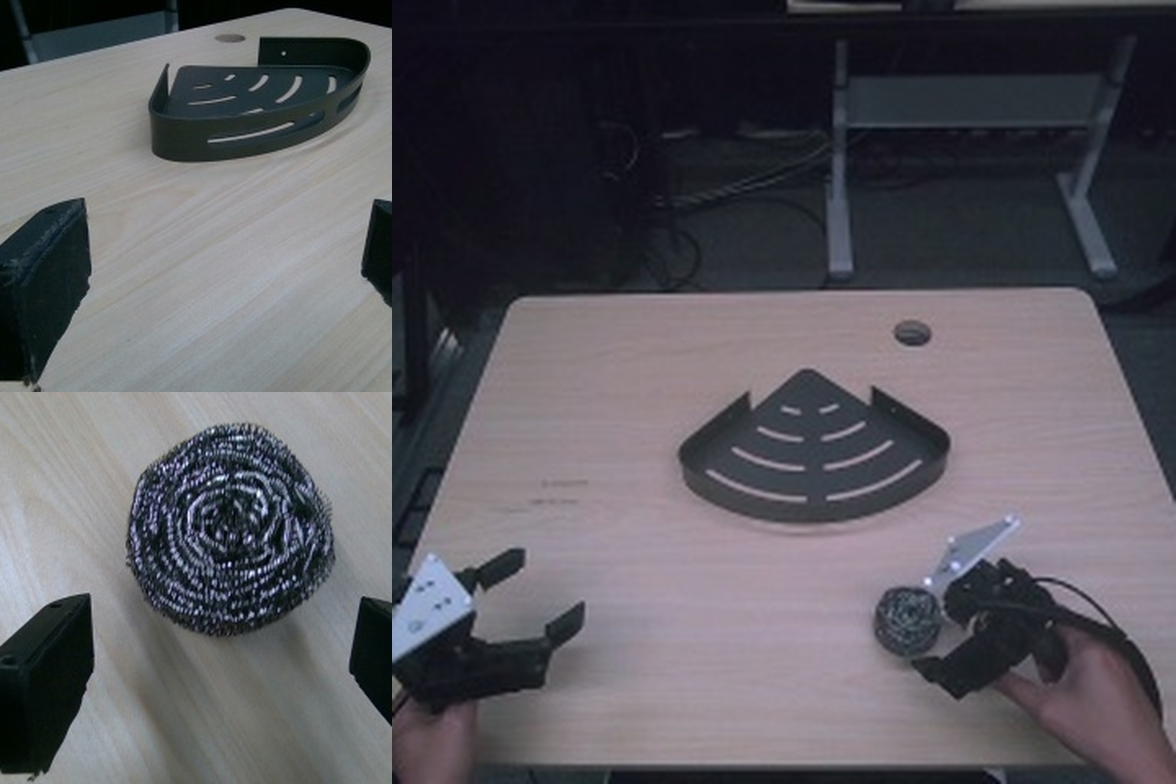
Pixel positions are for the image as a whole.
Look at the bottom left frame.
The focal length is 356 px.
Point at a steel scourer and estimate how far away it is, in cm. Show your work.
Position in the image: (231, 528)
Edges: (178, 444), (273, 621)
Size in the image = √((273 − 178)² + (621 − 444)²) = 201 px
Physical size ≈ 5.5 cm
Distance = focal length × physical size ÷ size in the image = 356 × 5.5 ÷ 201 = 9.7 cm
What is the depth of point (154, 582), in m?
0.096
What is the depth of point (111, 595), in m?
0.130
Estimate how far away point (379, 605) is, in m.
0.083
